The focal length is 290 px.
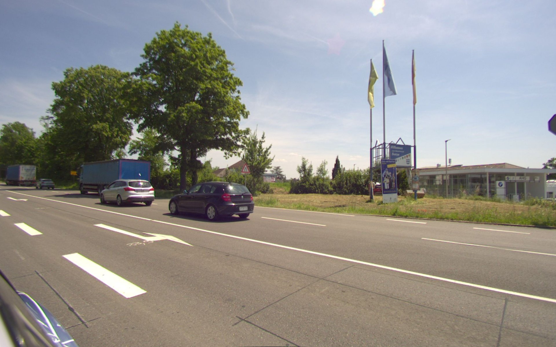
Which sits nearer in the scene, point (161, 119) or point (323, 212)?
point (323, 212)

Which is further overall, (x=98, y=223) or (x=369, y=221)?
(x=369, y=221)

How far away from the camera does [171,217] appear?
36.5 feet

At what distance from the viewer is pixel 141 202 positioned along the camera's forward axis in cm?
1546

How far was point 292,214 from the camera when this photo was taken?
13283mm

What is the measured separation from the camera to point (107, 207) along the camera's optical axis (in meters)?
15.0

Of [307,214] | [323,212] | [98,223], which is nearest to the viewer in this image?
[98,223]

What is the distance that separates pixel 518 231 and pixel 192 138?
22.8m

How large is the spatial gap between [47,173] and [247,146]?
71.0m

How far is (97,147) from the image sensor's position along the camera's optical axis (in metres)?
43.5

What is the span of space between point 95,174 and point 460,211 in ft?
94.3

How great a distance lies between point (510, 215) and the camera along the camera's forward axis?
40.8 feet

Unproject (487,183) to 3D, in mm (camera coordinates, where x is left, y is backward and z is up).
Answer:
(-48996, -66237, -2424)

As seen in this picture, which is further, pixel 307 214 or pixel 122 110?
pixel 122 110

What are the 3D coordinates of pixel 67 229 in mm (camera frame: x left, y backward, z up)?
(5894, -8268, -1588)

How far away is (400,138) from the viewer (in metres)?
21.2

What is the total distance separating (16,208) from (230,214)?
1222 centimetres

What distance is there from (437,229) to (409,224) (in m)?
1.13

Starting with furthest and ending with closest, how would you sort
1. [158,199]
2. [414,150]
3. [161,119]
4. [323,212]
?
1. [161,119]
2. [414,150]
3. [158,199]
4. [323,212]

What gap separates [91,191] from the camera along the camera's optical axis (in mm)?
27671

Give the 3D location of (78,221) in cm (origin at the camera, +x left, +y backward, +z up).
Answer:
(667, -987, -161)

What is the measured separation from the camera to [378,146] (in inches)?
852

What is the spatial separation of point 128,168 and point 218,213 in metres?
16.2
